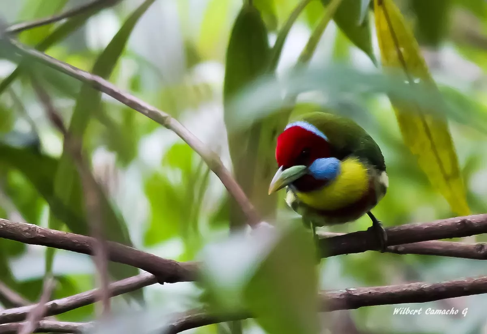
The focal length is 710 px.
How wide do my fingers need to spread to hold the bird in millimetres? Roughly is fine. Just the number.
Answer: 59
If I'm looking through this camera, how far away is the green leaf at 238,78 in millimetres? Roughly is fine. Just the number.
Answer: 371
What's the physical length of the green leaf at 238,78 in millimetres? Roughly is fine. Just the number.
Answer: 114
teleop here, will the green leaf at 238,78 fit between the pads at 60 mm open? Write 1 for yes and 0 for no.
Answer: 1
What's the 3D distance the green leaf at 238,78 to the diagonal branch at 153,116 in millimetres? Roughly is fine. Just the number.
Answer: 54
